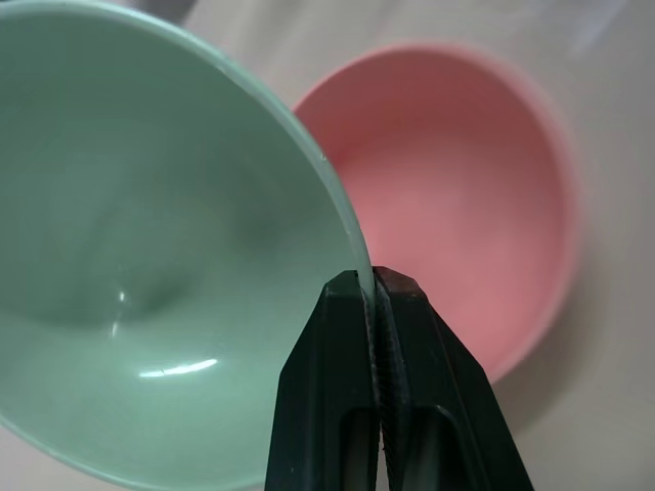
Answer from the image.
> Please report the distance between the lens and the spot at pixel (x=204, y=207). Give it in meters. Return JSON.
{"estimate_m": 0.120}
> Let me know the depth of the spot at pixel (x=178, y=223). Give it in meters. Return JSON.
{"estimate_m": 0.124}
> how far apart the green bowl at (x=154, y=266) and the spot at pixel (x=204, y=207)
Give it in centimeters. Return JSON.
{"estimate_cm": 3.0}
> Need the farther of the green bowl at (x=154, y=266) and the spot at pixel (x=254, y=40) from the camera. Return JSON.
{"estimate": "spot at pixel (x=254, y=40)"}
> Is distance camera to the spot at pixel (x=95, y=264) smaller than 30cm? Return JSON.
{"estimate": true}
